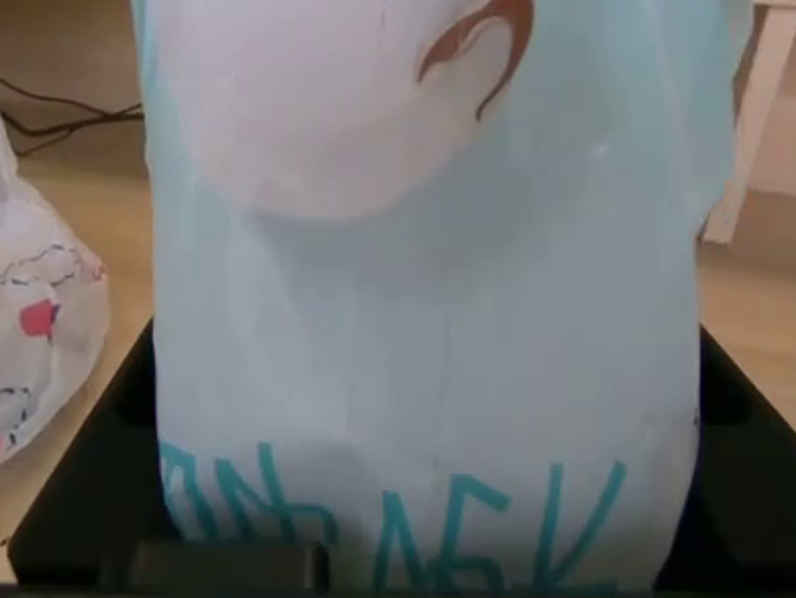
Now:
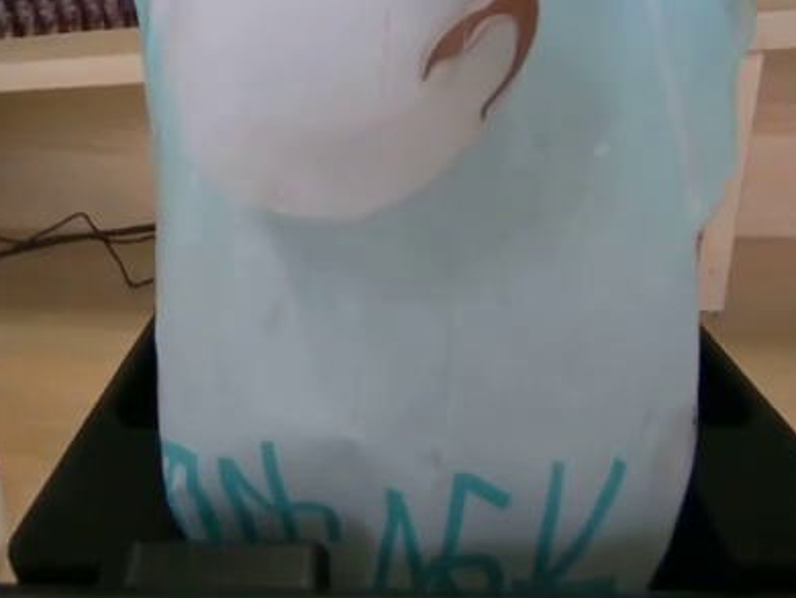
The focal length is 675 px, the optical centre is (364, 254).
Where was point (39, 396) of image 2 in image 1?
[127, 238]
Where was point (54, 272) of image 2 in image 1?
[135, 147]
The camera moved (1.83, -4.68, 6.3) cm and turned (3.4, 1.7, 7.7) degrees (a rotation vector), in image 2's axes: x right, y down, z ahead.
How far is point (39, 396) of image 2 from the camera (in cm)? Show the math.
In image 1: (127, 238)
Lens distortion: small
With the camera's turn undone = (127, 238) rotated by (-3.4, -1.7, -7.7) degrees = (107, 312)
Parallax in y = 312 − 396 = -84 px
Pixels from centre = 312 − 254 = 58 px
Depth = (focal length × move down − pixels from centre × move ahead) ÷ parallax = (675 × (-4.68) − 58 × 6.3) ÷ (-84) = (-3159 − 365.4) ÷ (-84) = -3524.4 ÷ (-84) = 42.0 cm
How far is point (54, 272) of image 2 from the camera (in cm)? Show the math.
In image 1: (135, 147)
Lens distortion: small
With the camera's turn undone = (135, 147) rotated by (-3.4, -1.7, -7.7) degrees = (104, 220)
Parallax in y = 220 − 272 = -52 px
Pixels from centre = 220 − 254 = -34 px
Depth = (focal length × move down − pixels from centre × move ahead) ÷ parallax = (675 × (-4.68) − (-34) × 6.3) ÷ (-52) = (-3159 − (-214.2)) ÷ (-52) = -2944.8 ÷ (-52) = 56.6 cm
